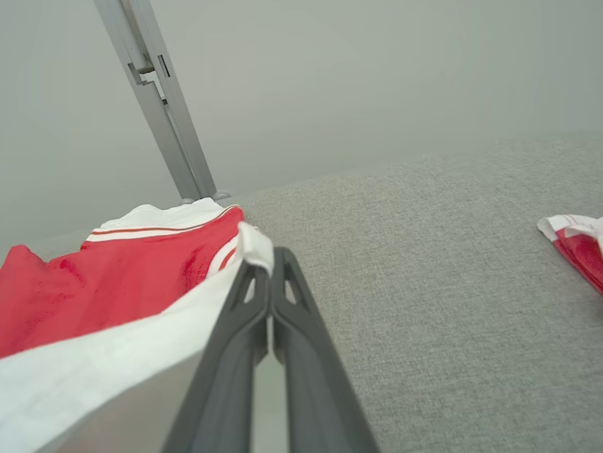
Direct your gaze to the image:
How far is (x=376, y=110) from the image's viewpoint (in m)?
0.65

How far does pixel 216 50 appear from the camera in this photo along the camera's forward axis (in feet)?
1.89

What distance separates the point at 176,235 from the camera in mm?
331

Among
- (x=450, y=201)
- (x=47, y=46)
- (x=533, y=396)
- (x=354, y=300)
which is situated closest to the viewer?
(x=533, y=396)

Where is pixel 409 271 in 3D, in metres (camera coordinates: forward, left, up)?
(0.253, -0.071, -0.030)

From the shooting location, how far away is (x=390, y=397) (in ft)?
0.61

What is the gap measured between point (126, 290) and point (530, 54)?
702 mm

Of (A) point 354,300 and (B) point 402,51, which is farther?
(B) point 402,51

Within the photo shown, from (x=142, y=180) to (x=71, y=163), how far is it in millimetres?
135

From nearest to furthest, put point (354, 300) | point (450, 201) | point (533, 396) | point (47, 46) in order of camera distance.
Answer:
point (533, 396)
point (354, 300)
point (450, 201)
point (47, 46)

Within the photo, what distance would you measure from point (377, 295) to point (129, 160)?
0.58 m

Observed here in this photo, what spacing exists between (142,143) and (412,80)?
1.596 ft

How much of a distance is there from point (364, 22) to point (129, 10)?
366 millimetres

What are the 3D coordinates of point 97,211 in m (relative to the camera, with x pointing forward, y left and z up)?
(0.705, 0.421, 0.031)

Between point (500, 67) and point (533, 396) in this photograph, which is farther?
point (500, 67)

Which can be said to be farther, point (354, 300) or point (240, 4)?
point (240, 4)

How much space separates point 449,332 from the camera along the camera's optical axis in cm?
21.1

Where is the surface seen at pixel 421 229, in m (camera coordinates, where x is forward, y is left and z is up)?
(0.289, -0.089, -0.002)

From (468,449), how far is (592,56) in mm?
727

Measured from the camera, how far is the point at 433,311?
0.22 metres

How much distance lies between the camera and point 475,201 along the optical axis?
1.014 feet

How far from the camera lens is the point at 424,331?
0.21 metres

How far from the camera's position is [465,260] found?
0.25m
